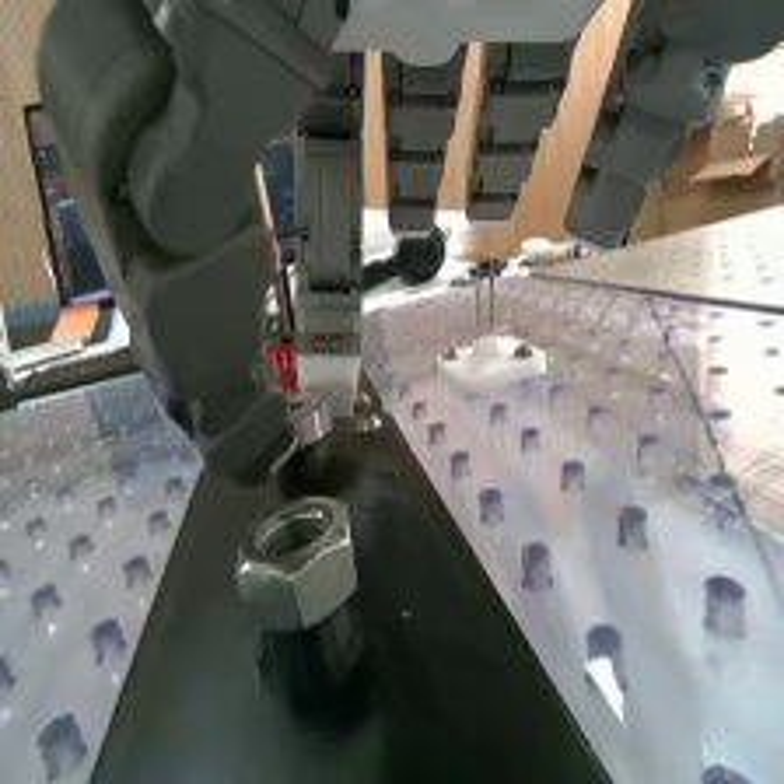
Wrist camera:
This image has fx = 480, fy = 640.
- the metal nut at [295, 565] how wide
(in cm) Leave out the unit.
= 1.7
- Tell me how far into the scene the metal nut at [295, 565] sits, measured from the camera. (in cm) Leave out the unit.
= 7.3
